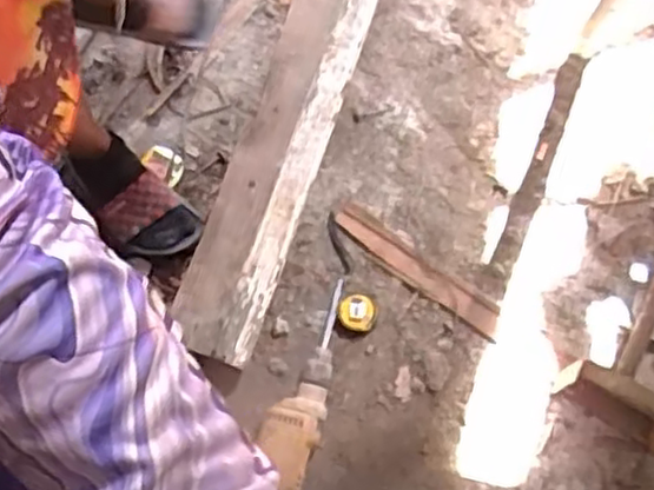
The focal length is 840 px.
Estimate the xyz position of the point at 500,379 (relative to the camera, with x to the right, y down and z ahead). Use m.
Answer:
(0.251, 0.195, 1.220)

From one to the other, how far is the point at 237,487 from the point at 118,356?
0.221ft

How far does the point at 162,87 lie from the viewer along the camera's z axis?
4.375 ft

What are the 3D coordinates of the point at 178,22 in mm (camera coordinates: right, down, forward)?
(-204, -306, 1150)

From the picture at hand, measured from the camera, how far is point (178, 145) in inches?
51.58

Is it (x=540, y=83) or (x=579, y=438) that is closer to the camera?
(x=579, y=438)

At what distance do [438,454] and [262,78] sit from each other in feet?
2.083

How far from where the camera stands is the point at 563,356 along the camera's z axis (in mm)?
1243

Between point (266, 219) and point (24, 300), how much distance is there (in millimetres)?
951

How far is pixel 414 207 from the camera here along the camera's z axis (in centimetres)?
128.8

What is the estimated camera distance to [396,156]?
131.1 cm

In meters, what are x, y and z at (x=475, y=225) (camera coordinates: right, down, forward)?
(0.226, -0.030, 1.282)

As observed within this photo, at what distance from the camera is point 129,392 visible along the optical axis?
289mm

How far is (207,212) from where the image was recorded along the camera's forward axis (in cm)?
128.1

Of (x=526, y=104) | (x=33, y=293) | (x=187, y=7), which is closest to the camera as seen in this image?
(x=33, y=293)

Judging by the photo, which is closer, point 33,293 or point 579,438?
point 33,293

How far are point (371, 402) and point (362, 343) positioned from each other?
8.6 centimetres

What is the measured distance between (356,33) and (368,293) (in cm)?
40.2

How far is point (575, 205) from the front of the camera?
130.0 centimetres

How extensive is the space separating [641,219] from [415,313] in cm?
38.4

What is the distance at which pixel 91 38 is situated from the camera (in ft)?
4.388

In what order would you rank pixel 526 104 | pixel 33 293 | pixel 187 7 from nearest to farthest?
1. pixel 33 293
2. pixel 187 7
3. pixel 526 104

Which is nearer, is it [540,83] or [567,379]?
[567,379]
